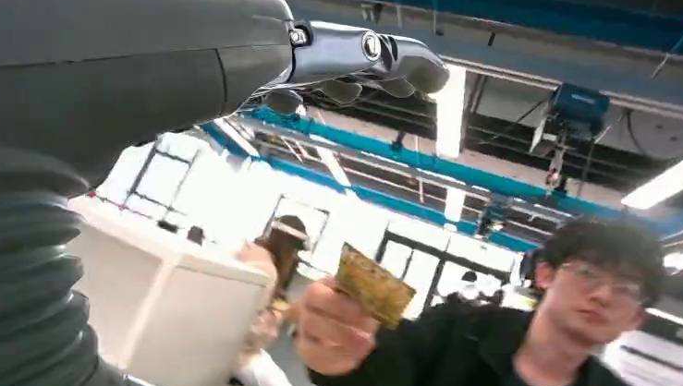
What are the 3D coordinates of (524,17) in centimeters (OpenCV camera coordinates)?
(90.0, -86.6, 190.4)

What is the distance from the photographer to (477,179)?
3.952 m

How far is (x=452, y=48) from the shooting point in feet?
7.718

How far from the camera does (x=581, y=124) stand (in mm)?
1952

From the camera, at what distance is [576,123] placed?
195.5cm

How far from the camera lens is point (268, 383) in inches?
66.06

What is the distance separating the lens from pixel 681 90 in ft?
6.392

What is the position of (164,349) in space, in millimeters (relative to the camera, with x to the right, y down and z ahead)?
(-178, 157, 400)

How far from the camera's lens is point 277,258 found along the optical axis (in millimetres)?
1852

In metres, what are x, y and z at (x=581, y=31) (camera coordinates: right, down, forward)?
(1.138, -0.764, 1.820)

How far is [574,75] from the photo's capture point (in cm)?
211.3

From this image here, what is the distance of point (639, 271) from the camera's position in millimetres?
561
